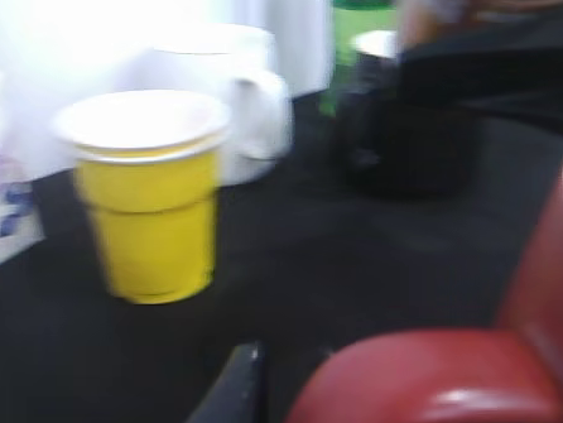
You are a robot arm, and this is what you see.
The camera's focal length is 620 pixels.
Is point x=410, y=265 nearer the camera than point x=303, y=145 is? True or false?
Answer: True.
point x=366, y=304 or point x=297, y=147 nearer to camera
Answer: Point x=366, y=304.
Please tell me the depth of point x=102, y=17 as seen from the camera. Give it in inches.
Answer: 16.6 inches.
